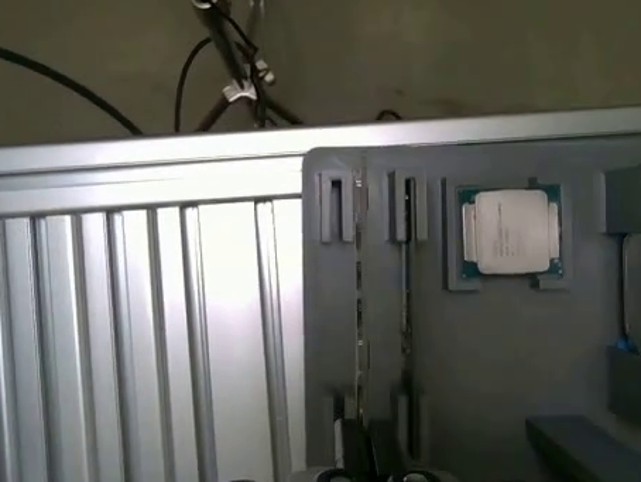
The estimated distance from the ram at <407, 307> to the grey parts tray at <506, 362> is 6.1 centimetres.
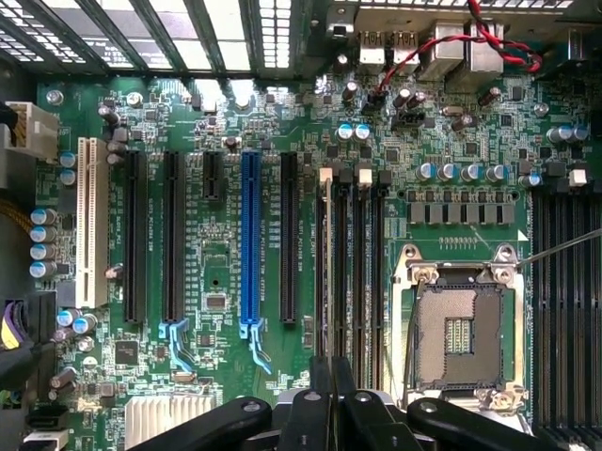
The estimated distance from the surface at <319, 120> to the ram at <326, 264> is 8.0 centimetres.
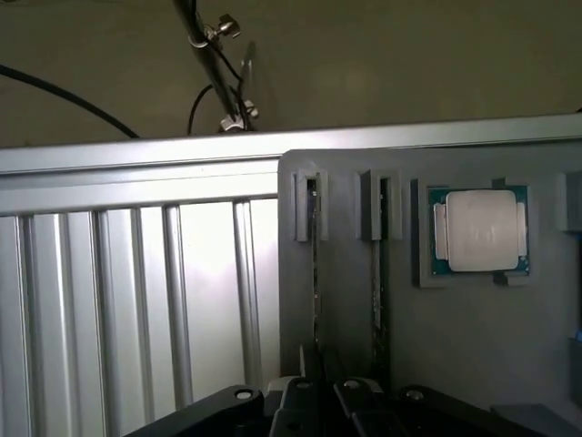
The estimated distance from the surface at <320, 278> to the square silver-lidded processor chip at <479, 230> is 8.5 centimetres.
